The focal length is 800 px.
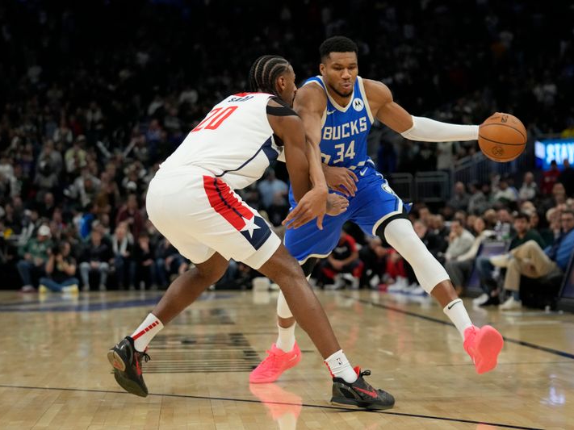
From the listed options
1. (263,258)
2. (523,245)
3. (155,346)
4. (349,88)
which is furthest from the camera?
(523,245)

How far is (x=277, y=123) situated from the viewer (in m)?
3.78

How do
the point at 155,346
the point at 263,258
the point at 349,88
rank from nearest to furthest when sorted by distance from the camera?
the point at 263,258, the point at 349,88, the point at 155,346

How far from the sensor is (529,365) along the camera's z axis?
498 centimetres

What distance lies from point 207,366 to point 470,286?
7.70 metres

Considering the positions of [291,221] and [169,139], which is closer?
[291,221]

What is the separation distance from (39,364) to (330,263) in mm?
9774

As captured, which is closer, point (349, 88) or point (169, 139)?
point (349, 88)

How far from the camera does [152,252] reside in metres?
15.2

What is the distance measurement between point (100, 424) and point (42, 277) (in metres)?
12.1

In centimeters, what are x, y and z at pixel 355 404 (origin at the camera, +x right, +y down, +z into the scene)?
(32, 89, 373)

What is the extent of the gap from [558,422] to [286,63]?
7.01 ft

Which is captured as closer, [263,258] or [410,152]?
[263,258]

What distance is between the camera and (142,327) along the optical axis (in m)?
4.07

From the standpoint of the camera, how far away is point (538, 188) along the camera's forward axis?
48.8ft

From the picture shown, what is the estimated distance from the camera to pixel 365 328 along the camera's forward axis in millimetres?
7372

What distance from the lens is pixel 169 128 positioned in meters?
18.9

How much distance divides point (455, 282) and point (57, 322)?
20.5 feet

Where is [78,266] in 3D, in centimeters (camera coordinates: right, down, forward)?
(-397, 98, 1519)

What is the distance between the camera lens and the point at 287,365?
4.70 meters

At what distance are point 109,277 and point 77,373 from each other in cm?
1053

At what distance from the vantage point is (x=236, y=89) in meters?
20.6

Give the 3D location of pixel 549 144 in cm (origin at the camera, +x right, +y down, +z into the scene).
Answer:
(515, -138, 1572)
